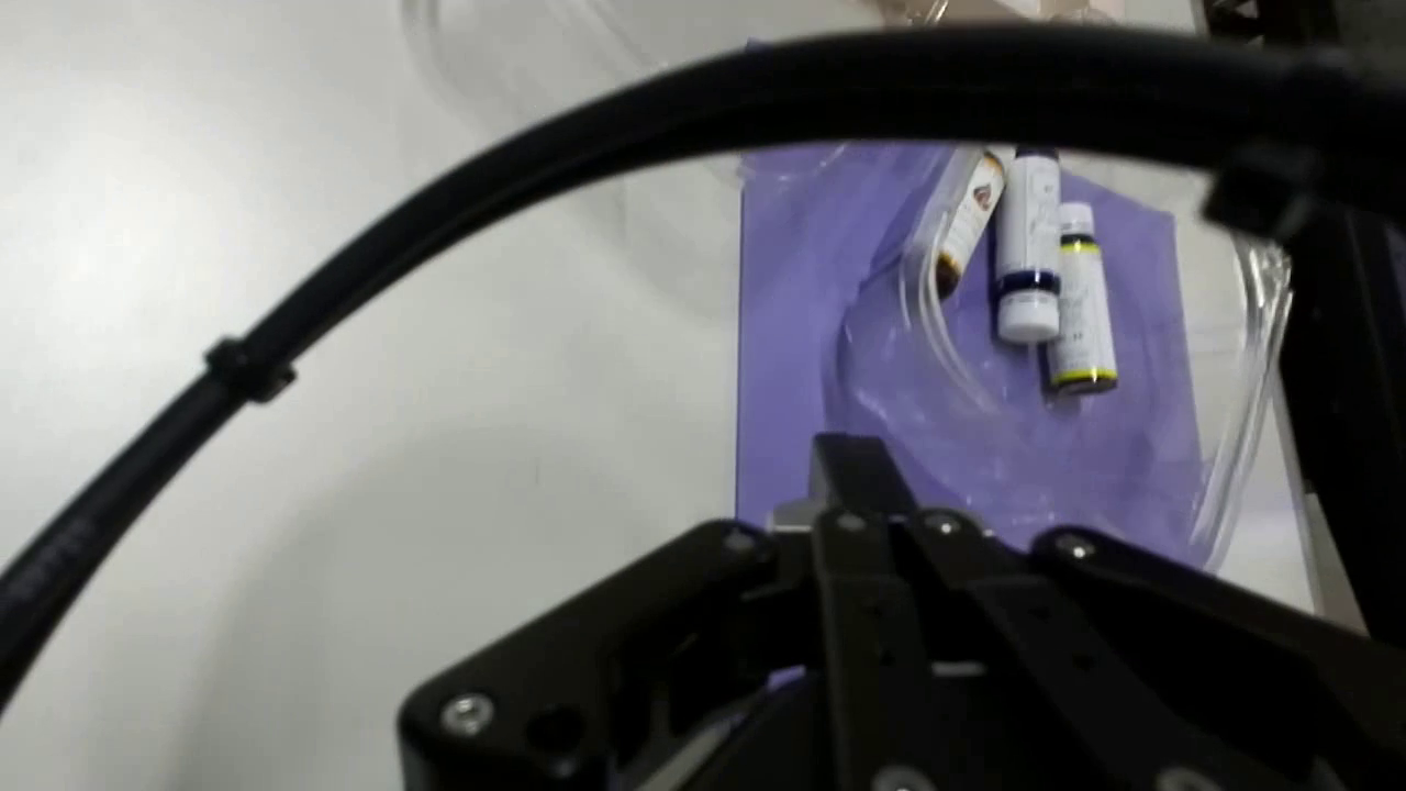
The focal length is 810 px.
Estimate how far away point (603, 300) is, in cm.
23.3
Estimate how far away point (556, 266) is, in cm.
22.7
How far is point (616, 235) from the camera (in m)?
0.239
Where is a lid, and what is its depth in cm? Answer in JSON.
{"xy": [1027, 309], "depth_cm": 31.1}
